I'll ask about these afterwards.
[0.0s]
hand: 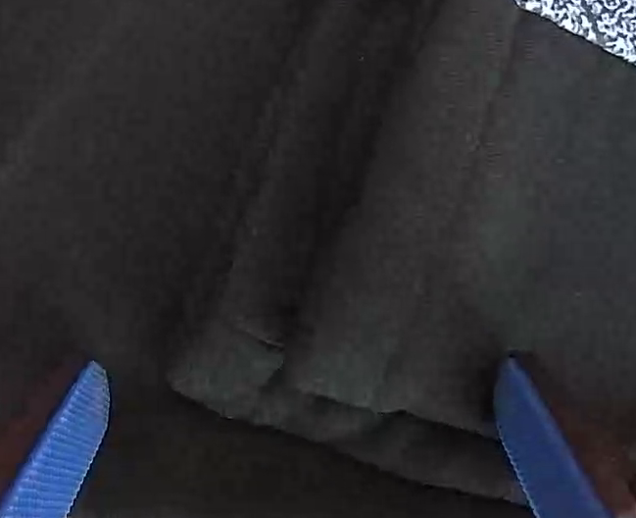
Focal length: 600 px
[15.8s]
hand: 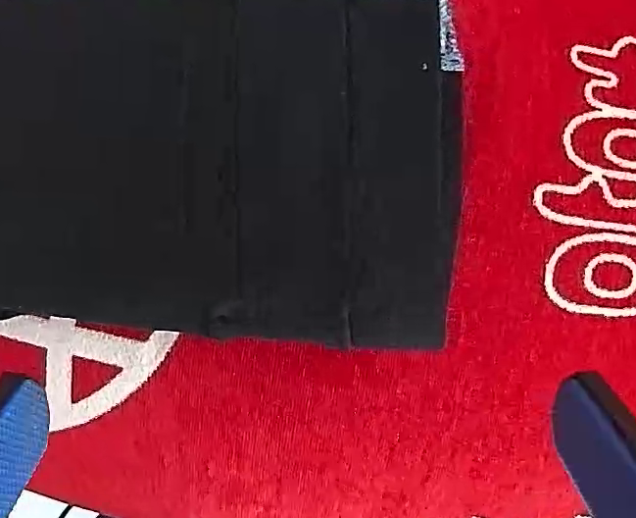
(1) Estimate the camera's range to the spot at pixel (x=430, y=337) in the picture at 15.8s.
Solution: 25.6 centimetres
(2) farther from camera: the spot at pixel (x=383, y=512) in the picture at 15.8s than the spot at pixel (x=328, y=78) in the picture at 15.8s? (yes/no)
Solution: yes
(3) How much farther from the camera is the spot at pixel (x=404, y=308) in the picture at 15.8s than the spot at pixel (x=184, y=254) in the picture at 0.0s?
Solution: 12.1 centimetres
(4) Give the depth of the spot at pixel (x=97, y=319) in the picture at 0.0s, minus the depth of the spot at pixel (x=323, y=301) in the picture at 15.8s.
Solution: -12.2 centimetres
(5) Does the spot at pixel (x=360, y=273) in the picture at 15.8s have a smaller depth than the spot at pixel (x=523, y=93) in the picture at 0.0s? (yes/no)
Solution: no
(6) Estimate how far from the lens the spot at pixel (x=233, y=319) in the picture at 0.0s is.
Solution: 11.8 centimetres
